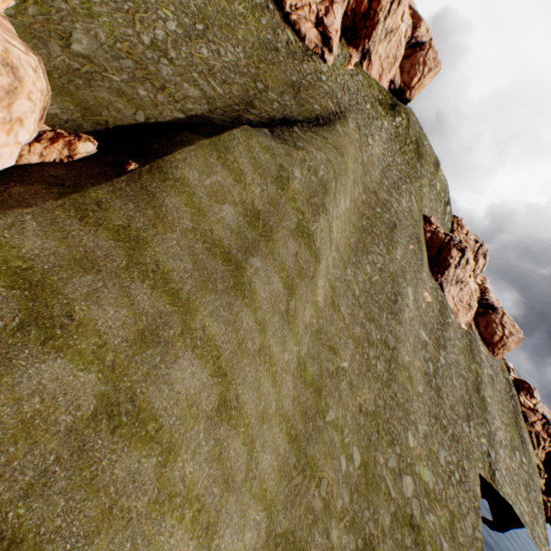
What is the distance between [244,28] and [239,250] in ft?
98.4

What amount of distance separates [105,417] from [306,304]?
12.1 metres

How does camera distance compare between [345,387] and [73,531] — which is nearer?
[73,531]

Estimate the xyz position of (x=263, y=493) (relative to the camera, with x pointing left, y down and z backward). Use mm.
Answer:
(553, 9673, -12211)

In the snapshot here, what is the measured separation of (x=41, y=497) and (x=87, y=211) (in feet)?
27.2

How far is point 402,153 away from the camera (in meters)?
46.6

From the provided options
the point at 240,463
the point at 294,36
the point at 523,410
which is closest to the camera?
the point at 240,463

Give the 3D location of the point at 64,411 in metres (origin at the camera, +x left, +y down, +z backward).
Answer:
(5.49, 3.54, -7.15)

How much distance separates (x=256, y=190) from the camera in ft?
50.3

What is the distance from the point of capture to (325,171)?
67.2ft

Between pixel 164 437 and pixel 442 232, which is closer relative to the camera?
pixel 164 437

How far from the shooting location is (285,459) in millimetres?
14086

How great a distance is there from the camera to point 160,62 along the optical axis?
69.7 feet

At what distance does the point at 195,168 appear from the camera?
42.8 feet

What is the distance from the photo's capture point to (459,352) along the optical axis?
115 ft

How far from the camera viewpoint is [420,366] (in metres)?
28.2

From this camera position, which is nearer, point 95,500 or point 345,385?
point 95,500

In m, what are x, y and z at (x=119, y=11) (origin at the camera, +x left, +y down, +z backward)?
(11.76, -19.86, -20.73)

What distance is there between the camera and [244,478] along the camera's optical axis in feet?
36.7

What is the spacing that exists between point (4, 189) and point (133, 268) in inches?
191

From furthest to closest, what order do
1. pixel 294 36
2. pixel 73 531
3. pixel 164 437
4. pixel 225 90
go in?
pixel 294 36 → pixel 225 90 → pixel 164 437 → pixel 73 531

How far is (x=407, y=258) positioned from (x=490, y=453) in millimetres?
21801

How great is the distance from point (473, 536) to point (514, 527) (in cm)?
668
